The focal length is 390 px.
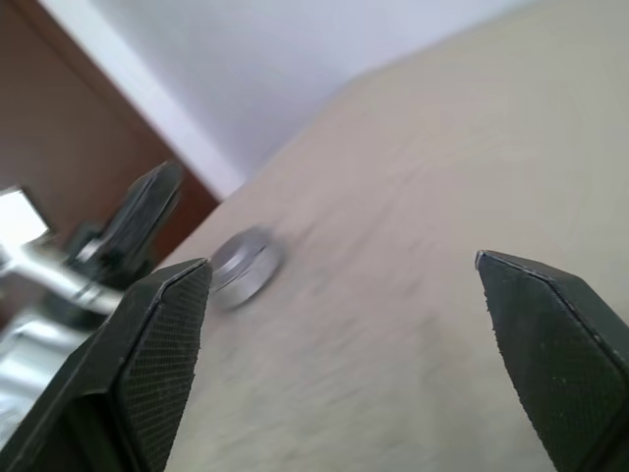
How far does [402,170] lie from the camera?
1.168 feet

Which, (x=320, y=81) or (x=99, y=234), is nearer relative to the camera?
(x=99, y=234)

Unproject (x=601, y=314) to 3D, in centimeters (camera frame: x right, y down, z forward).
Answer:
(4.9, 1.3, 6.5)

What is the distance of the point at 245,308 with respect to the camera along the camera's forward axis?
34.6cm

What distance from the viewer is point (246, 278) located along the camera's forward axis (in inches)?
13.36

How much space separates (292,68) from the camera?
884 mm

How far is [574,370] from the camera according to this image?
65 millimetres

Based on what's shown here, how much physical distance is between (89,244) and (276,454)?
0.521 feet

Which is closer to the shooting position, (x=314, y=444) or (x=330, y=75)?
(x=314, y=444)

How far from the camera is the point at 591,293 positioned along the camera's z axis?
70 millimetres

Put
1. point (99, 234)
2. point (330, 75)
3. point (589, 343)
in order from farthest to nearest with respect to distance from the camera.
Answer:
point (330, 75), point (99, 234), point (589, 343)

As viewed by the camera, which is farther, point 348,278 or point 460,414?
point 348,278

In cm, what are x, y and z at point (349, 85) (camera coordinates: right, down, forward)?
(8.2, -32.9, 83.9)

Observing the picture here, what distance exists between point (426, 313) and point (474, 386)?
2.36 inches

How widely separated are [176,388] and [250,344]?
8.83 inches

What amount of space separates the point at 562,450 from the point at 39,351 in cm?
25.0

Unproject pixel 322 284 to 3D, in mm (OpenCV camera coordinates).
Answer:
(9, 38, 297)

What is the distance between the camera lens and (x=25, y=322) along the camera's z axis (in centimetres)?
21.6

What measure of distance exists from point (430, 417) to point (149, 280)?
5.17 inches

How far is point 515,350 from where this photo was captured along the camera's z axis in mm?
84

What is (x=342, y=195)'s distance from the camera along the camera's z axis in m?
0.40

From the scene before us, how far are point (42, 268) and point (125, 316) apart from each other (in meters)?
0.19

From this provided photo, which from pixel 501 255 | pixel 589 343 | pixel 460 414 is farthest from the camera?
pixel 460 414
